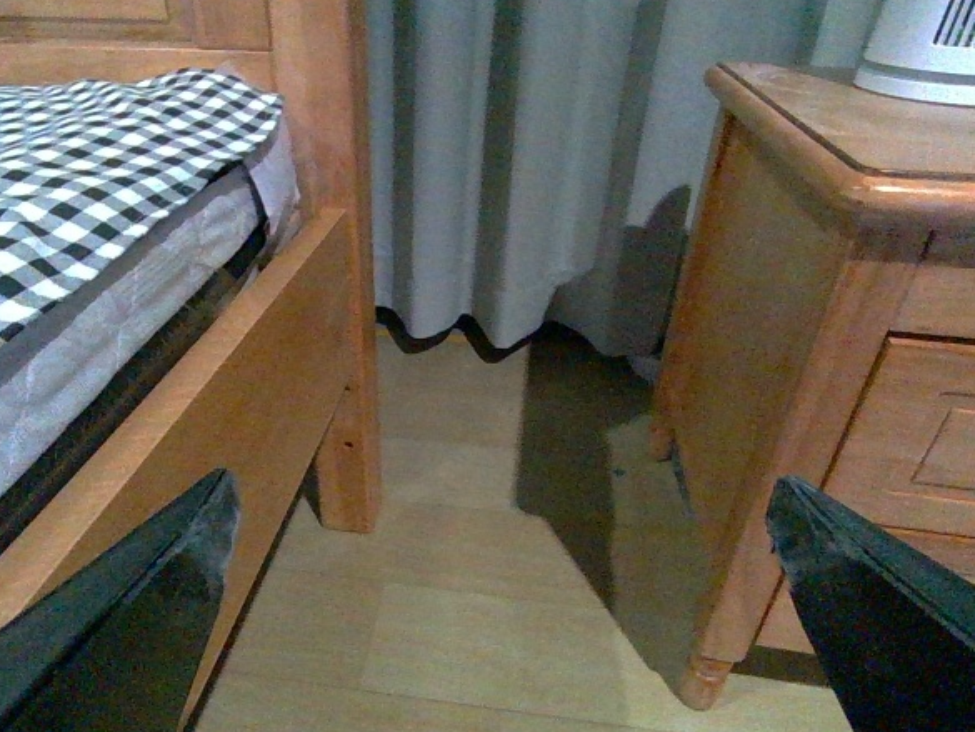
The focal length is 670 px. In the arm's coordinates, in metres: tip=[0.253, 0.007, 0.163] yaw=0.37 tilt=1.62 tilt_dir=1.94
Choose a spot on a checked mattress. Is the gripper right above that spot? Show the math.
Checked mattress: pixel (57, 165)
Going straight down, the gripper lands: below the picture
Gap right in the picture ~ -0.194 m
Gap up in the picture ~ 0.247 m
Picture right, in the arm's axes = (cos(yaw), sin(yaw)) = (cos(0.37), sin(0.37)) = (0.932, 0.362)
Picture up, in the arm's axes = (-sin(yaw), cos(yaw)) = (-0.362, 0.932)
Move = gap right * picture right + gap up * picture up = -0.194 * (0.932, 0.362) + 0.247 * (-0.362, 0.932) = (-0.270, 0.160) m
Target = tip + move = (0.253, 0.007) + (-0.270, 0.160) = (-0.017, 0.167) m
Length of the move = sqrt((-0.270)**2 + 0.160**2) = 0.314 m
Lined up (within 0.02 m)? 0.314 >= 0.02, so no
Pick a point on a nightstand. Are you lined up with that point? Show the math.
Nightstand: pixel (809, 282)
Going straight down, the gripper lands: below the picture
Gap right in the picture ~ 0.225 m
Gap up in the picture ~ 0.310 m
Picture right, in the arm's axes = (cos(yaw), sin(yaw)) = (cos(0.37), sin(0.37)) = (0.932, 0.362)
Picture up, in the arm's axes = (-sin(yaw), cos(yaw)) = (-0.362, 0.932)
Move = gap right * picture right + gap up * picture up = 0.225 * (0.932, 0.362) + 0.310 * (-0.362, 0.932) = (0.097, 0.370) m
Target = tip + move = (0.253, 0.007) + (0.097, 0.370) = (0.350, 0.377) m
Length of the move = sqrt(0.097**2 + 0.370**2) = 0.383 m
Lined up (within 0.02 m)? 0.383 >= 0.02, so no
